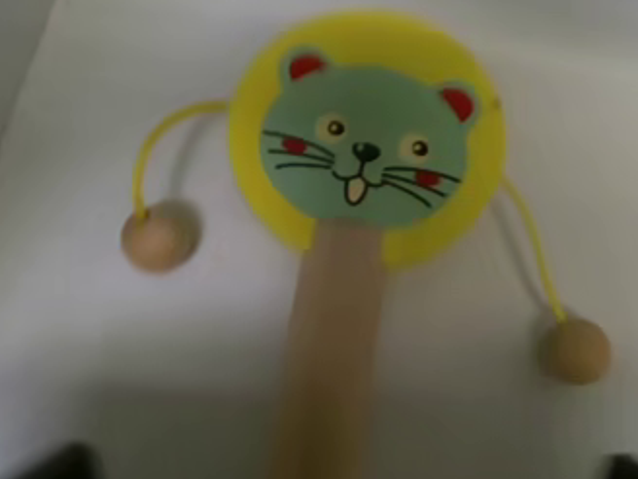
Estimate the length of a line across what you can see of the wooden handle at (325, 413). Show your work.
True size ~ 1.5 cm
Opposite edges: (281, 407), (365, 420)
Size in the image = sqrt((365 - 281)**2 + (420 - 407)**2) = 85 px
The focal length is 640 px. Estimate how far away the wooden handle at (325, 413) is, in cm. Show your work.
Depth = focal length * true size / size in the image = 640 * 1.5 / 85 = 11.3 cm
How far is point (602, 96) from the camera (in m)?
0.144
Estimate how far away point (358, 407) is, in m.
0.109
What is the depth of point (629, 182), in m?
0.138
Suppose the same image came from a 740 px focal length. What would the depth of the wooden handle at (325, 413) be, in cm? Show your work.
Depth = focal length * true size / size in the image = 740 * 1.5 / 85 = 13.1 cm
